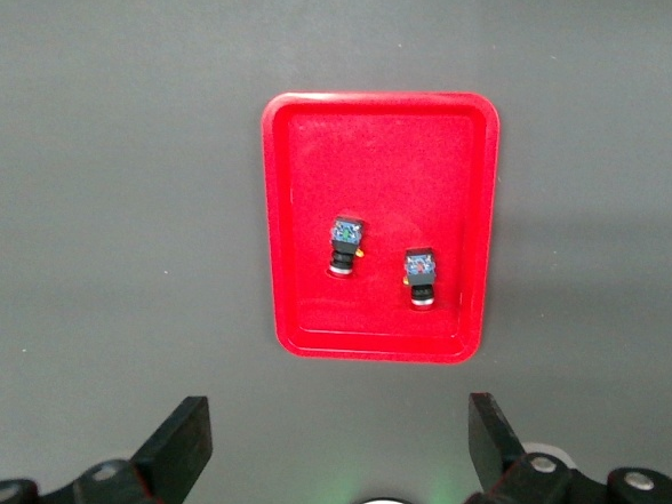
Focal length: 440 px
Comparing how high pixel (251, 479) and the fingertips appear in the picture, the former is lower.
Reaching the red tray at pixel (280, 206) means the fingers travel 9.7cm to the left, 9.0cm up and 38.0cm forward.
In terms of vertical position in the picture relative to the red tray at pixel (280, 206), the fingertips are further down.
